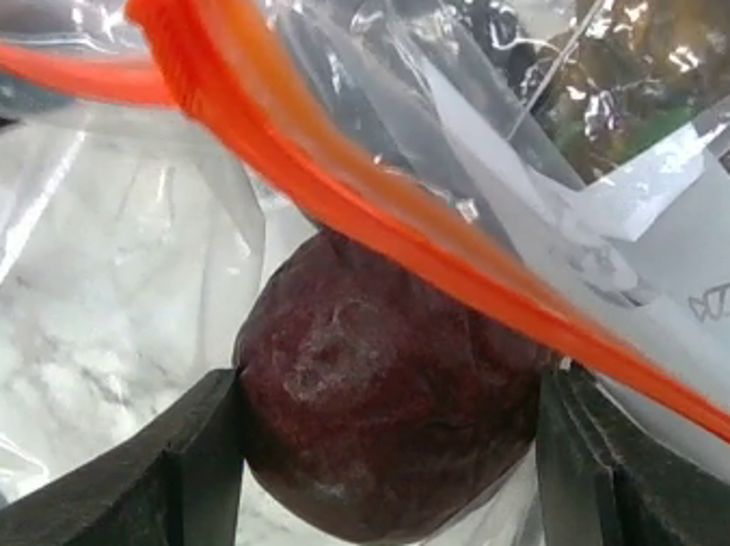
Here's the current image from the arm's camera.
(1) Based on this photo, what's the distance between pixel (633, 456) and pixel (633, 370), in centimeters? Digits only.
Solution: 2.5
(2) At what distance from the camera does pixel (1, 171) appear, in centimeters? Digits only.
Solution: 39.3
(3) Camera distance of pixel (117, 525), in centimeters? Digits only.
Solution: 8.6
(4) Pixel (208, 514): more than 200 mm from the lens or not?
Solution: no
